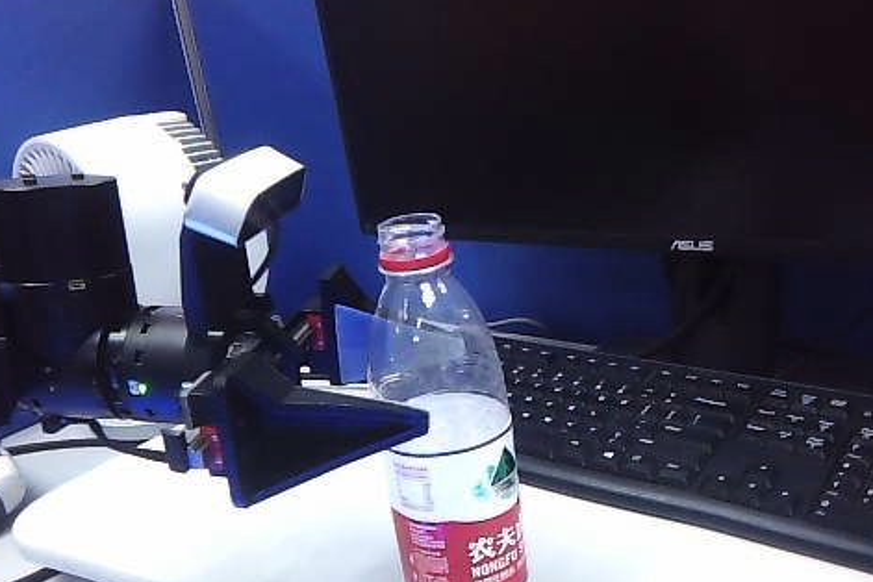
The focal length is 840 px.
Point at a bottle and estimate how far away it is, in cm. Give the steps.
Location: (453, 490)
Edge pixels: (405, 443), (513, 425)
Apparent span = sqrt((513 - 405)^2 + (443 - 425)^2) = 109 px
True span: about 5.1 cm
Depth = focal length * true span / apparent span = 840 * 5.1 / 109 = 39.3 cm
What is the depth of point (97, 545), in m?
0.576
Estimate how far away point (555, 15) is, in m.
0.555
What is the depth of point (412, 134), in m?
0.668
